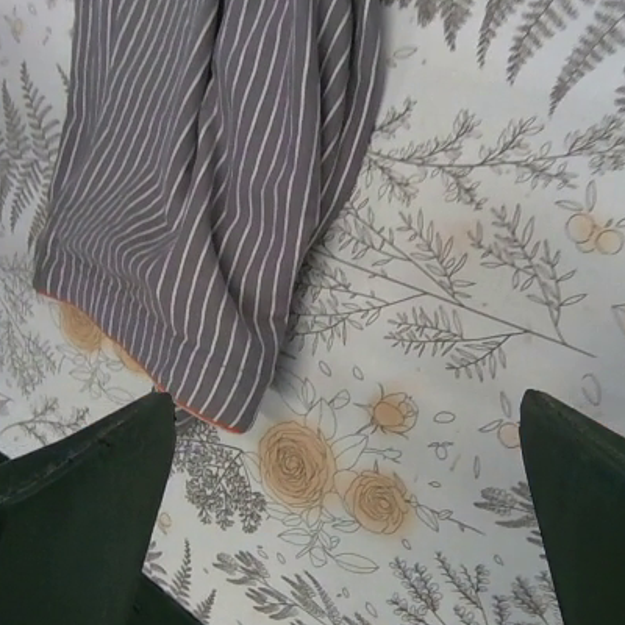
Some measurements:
For the orange hem to get to the striped fabric @ (224, 74), it must be dragged across the image to the right.
Considering only the image's vertical axis, the way the orange hem lies from the striped fabric @ (224, 74) is down.
